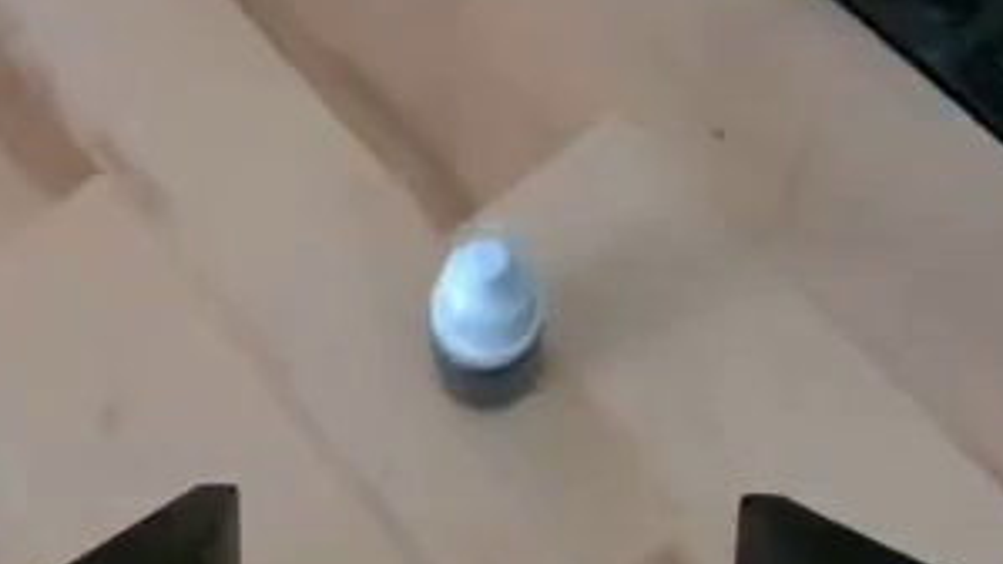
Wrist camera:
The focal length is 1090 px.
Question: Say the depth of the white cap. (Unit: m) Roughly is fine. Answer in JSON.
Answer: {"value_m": 0.16}

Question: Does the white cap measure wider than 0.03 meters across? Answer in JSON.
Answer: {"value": false}

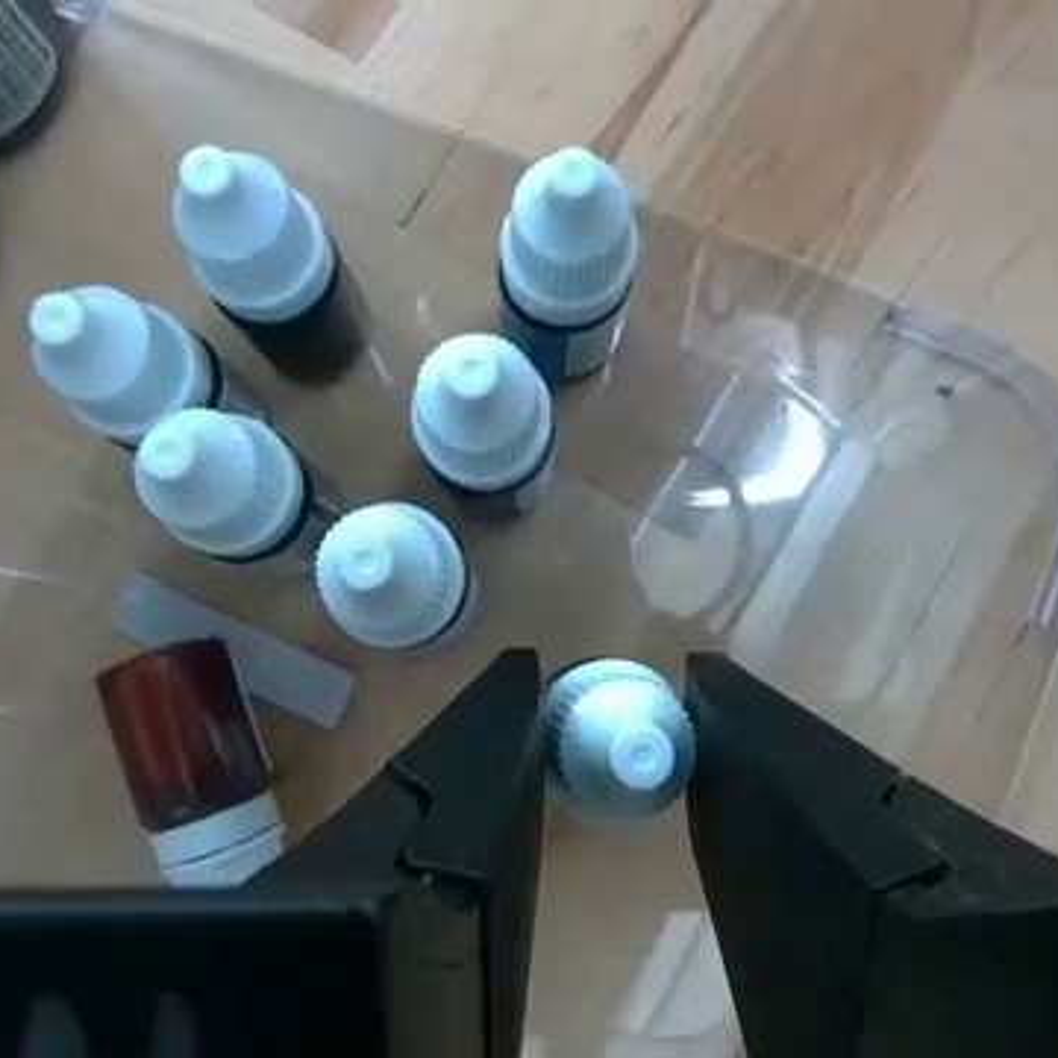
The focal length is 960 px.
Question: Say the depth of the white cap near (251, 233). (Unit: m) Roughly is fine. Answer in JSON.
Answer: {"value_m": 0.11}

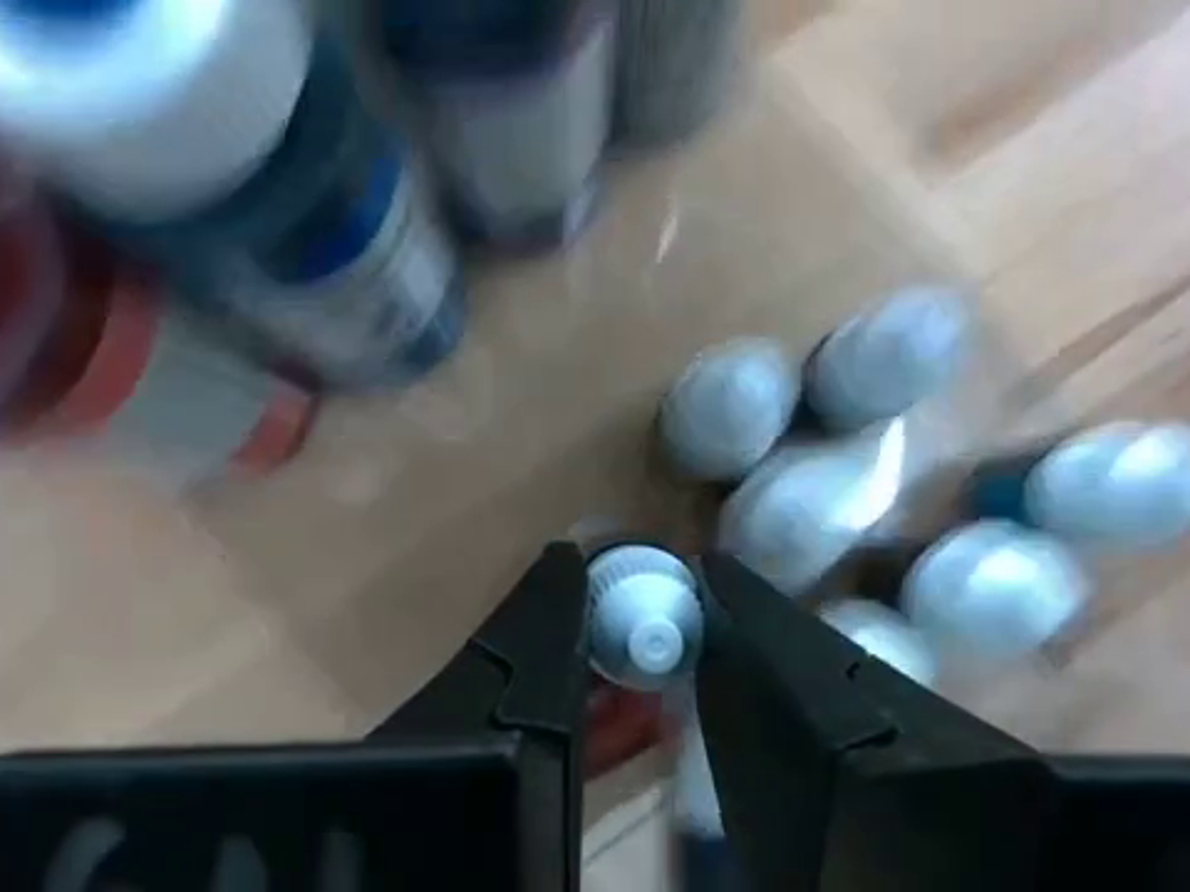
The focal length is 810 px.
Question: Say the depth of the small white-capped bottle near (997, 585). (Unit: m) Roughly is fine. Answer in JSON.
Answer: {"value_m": 0.11}

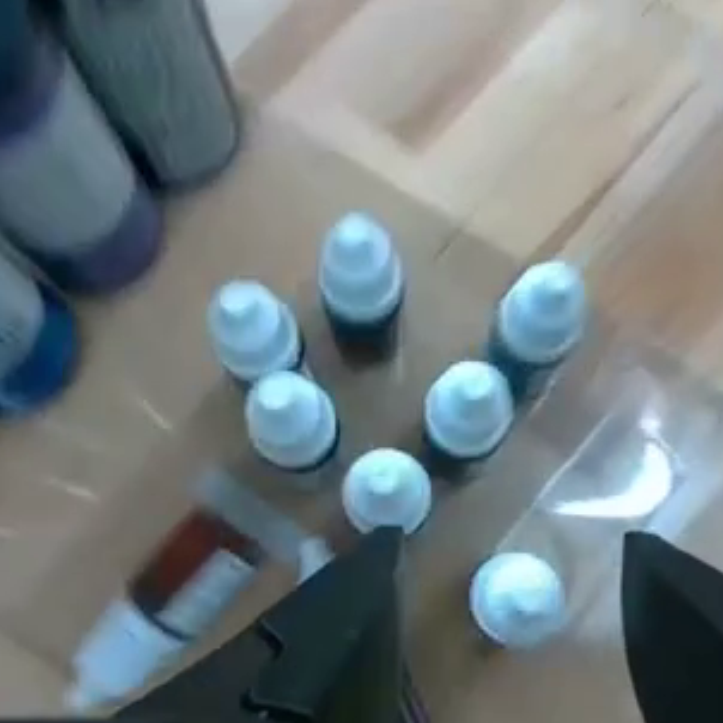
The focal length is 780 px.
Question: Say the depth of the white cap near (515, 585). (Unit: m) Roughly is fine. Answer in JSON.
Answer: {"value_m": 0.14}

